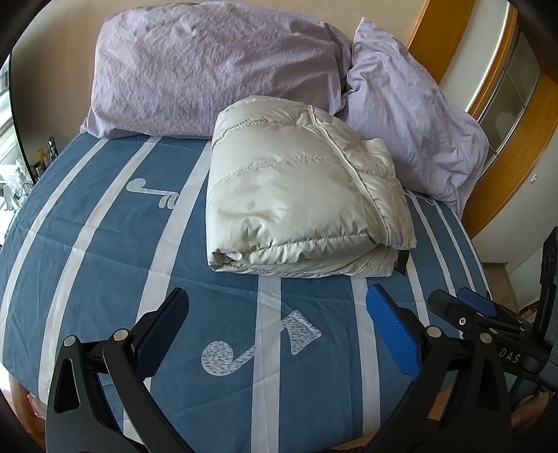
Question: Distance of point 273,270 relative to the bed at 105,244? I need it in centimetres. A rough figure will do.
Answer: 22

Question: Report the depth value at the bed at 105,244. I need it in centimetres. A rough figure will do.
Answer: 21

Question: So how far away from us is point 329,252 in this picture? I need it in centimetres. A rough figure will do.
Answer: 20

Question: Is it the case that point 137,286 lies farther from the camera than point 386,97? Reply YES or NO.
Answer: NO.

